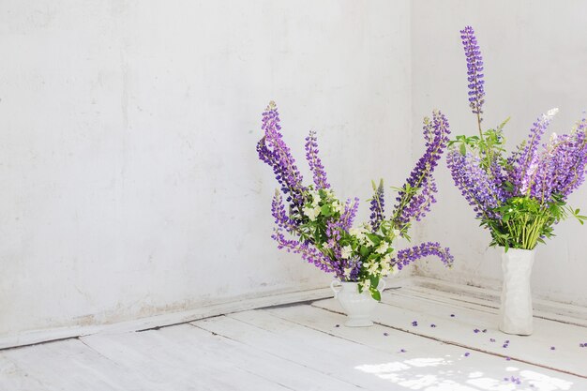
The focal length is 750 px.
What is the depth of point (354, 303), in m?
2.801
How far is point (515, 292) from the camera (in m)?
2.686
